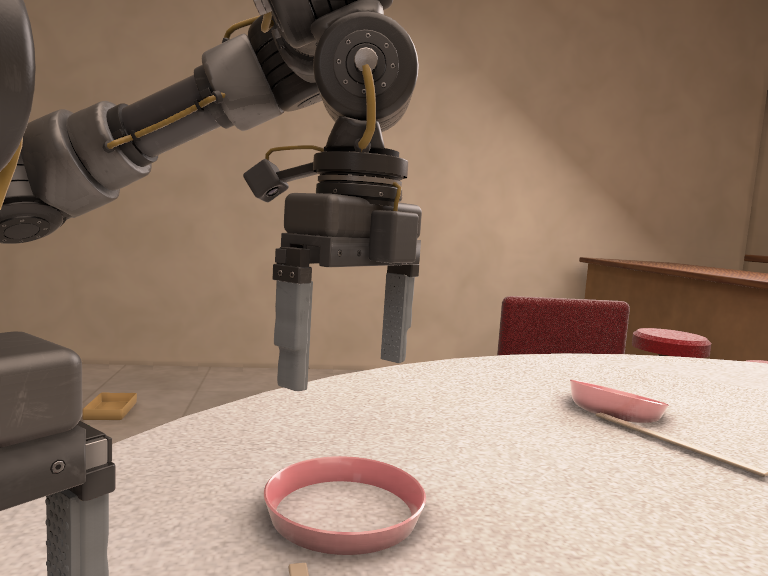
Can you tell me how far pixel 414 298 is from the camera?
14.356 feet

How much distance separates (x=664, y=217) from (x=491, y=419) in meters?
4.366

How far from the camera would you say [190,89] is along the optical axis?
1.997 feet

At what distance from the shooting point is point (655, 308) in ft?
11.856

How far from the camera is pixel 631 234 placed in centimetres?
460.5

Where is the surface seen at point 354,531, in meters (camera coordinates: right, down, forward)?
(-0.030, 0.244, 0.558)

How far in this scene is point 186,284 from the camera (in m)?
4.088

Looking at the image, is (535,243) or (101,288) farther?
(535,243)

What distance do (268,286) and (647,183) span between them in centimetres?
316.6

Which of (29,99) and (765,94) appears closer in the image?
(29,99)

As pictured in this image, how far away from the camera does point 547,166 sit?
441.9 centimetres

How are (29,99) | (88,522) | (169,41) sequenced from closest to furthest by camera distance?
(29,99), (88,522), (169,41)

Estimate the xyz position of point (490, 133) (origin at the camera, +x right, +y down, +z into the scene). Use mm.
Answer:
(824, -1195, 4314)

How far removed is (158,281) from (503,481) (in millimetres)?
3818

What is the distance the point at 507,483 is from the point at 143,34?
4.145 meters

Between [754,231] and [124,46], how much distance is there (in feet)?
16.815

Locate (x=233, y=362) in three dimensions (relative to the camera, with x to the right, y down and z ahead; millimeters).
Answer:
(-1136, 562, 4211)

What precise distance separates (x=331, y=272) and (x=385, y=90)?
3.896 m

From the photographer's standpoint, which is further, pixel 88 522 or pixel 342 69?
pixel 342 69

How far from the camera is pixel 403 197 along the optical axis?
167.96 inches

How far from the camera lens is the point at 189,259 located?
4.070m

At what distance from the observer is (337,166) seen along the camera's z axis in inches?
15.04

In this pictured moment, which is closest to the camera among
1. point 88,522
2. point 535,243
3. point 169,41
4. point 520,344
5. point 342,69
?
point 88,522
